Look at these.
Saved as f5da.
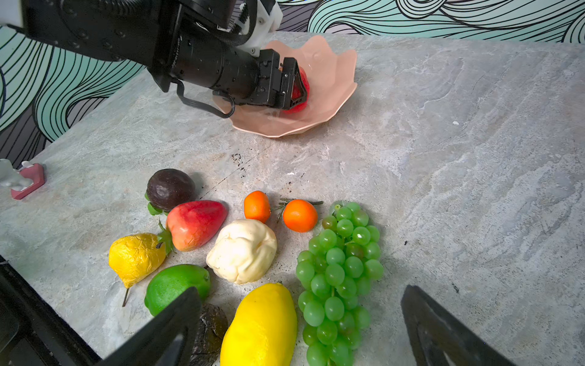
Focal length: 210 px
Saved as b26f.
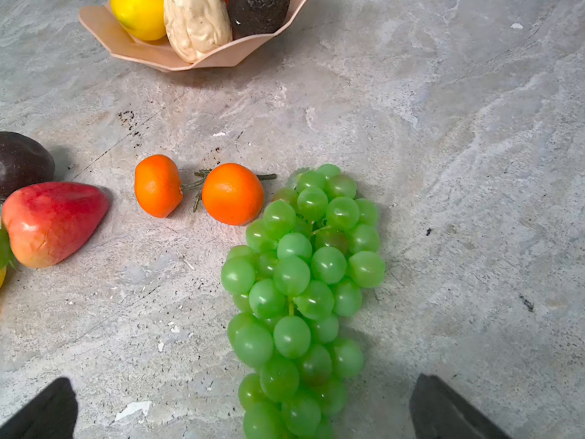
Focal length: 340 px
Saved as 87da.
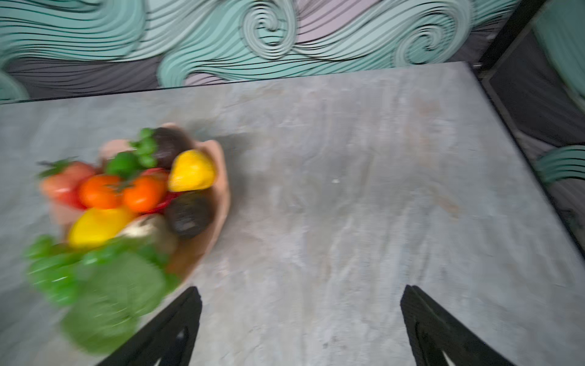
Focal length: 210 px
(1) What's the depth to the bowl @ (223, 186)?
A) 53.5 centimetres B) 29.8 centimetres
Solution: B) 29.8 centimetres
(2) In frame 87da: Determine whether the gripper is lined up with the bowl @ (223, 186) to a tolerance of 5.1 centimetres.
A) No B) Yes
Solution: A) No
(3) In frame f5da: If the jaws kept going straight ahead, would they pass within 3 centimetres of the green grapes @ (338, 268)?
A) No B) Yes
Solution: A) No
